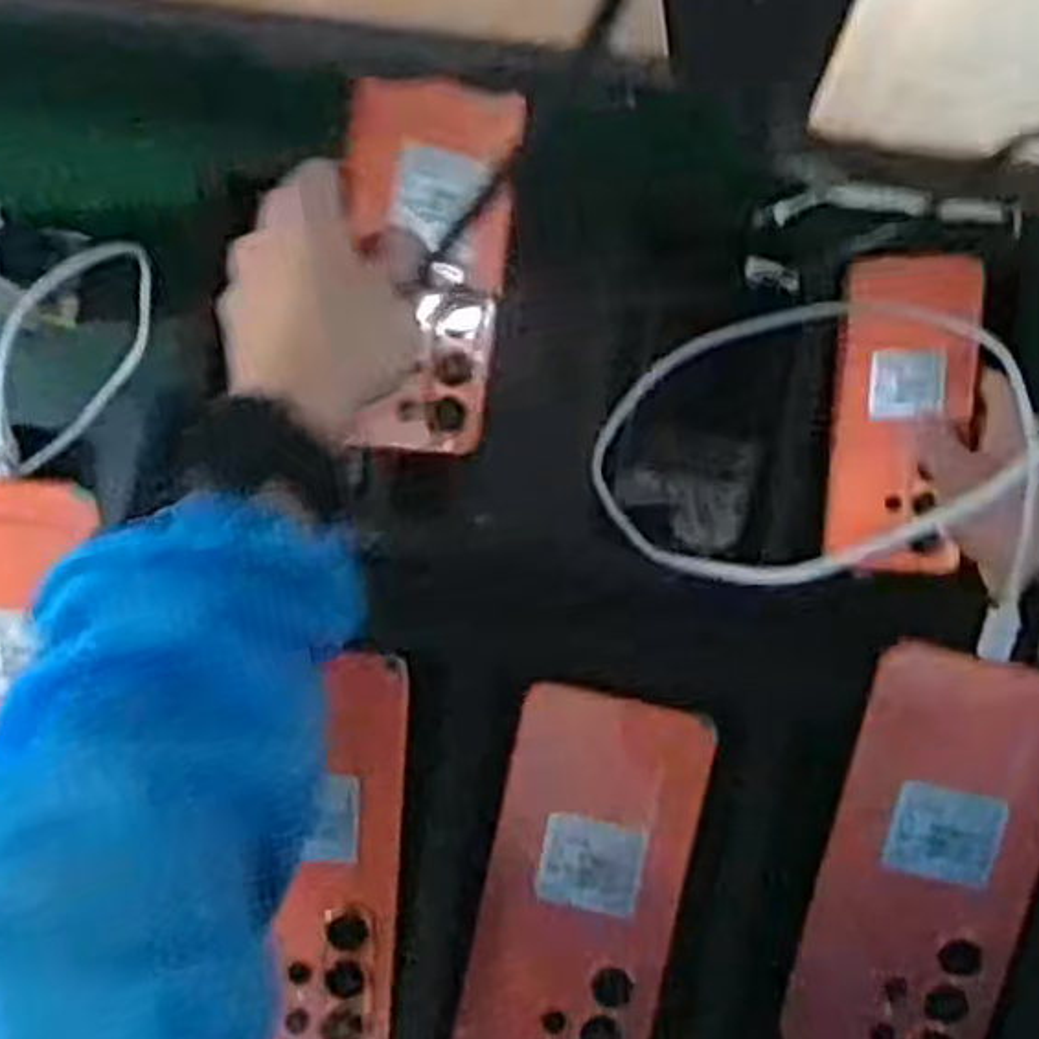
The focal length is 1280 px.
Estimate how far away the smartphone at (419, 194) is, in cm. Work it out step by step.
Edges: (442, 79), (399, 451)
Physical size across the line of sight ≈ 15.3 cm
Apparent size = √((442 - 399)² + (451 - 79)²) = 374 px
Depth = focal length × physical size / apparent size = 1280 × 15.3 / 374 = 52.4 cm
